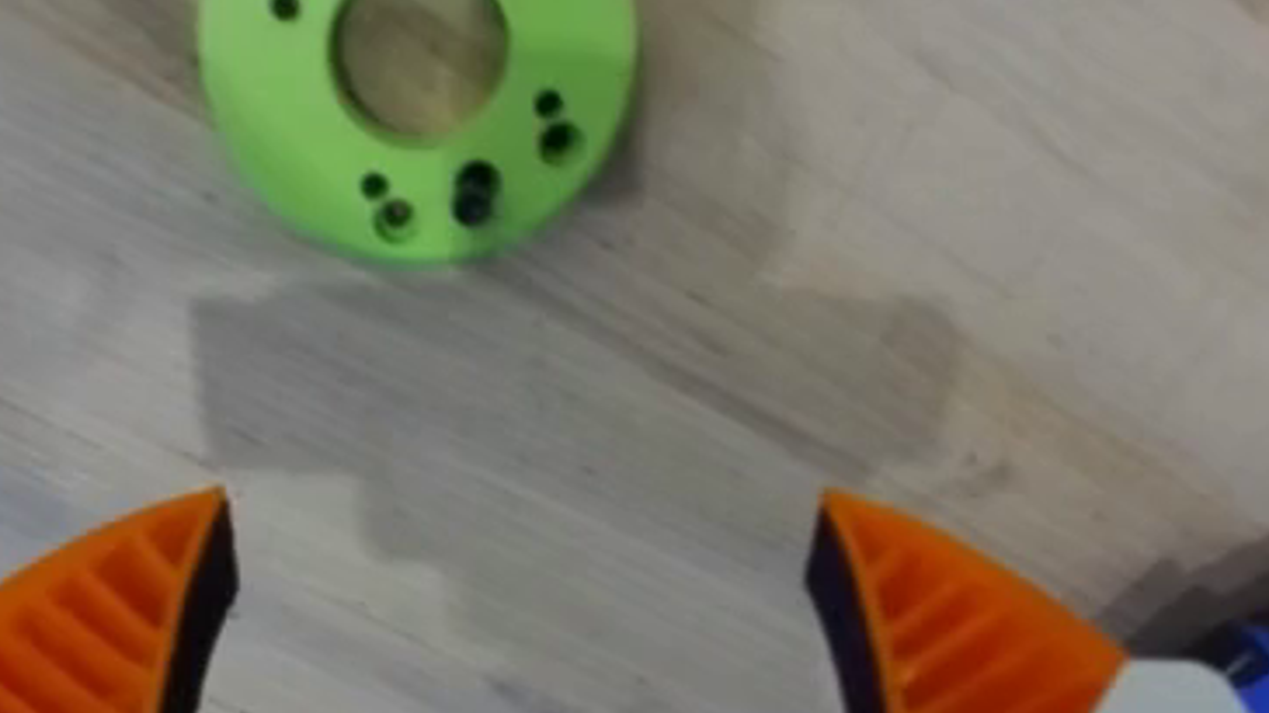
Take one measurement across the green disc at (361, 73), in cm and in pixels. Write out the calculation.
Physical span ≈ 9.1 cm
Edge pixels: (203, 73), (634, 73)
Span in the image = 634 - 203 = 431 px
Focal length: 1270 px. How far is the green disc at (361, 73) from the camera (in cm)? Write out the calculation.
Distance = focal length * physical span / span in the image = 1270 * 9.1 / 431 = 26.8 cm
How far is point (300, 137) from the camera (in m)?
0.272
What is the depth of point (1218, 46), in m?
0.291
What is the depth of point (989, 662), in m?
0.140
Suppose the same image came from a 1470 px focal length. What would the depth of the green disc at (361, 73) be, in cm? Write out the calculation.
Distance = focal length * physical span / span in the image = 1470 * 9.1 / 431 = 31.0 cm
